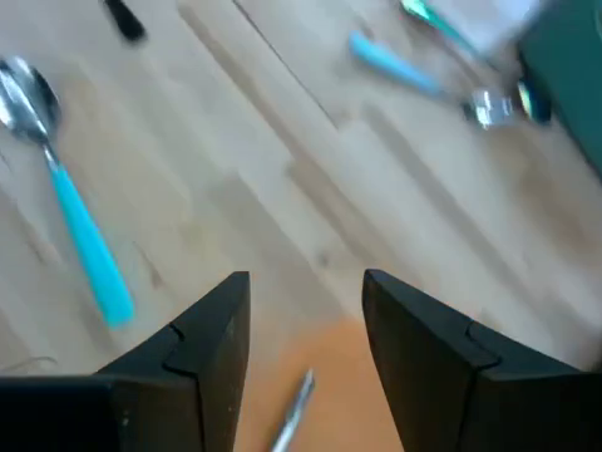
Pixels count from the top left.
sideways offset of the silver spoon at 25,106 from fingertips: 18 centimeters left.
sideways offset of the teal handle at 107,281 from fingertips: 12 centimeters left.
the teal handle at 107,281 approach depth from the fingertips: 14 centimeters.
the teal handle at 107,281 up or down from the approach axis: Down.
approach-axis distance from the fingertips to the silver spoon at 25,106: 19 centimeters.
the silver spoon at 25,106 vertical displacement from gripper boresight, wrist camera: 3 centimeters up.
